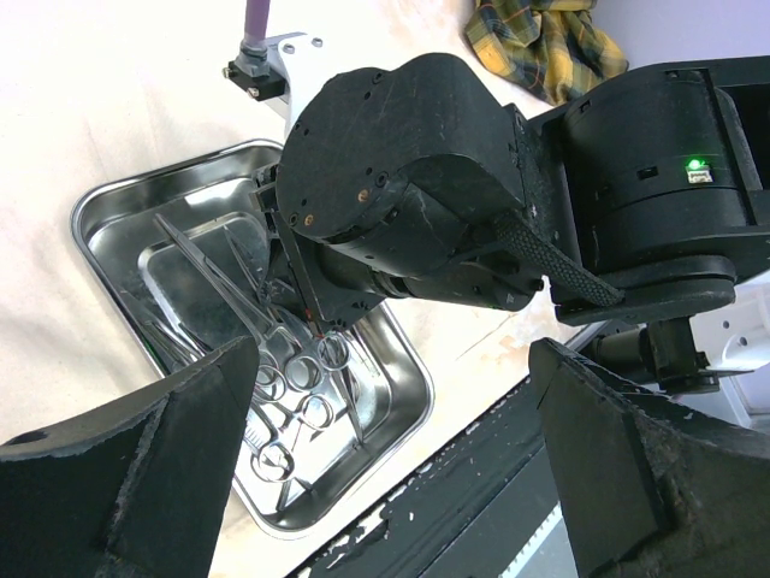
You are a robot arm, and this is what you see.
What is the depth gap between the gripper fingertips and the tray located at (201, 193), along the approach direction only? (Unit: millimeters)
193mm forward.
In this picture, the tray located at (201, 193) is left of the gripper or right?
That's left.
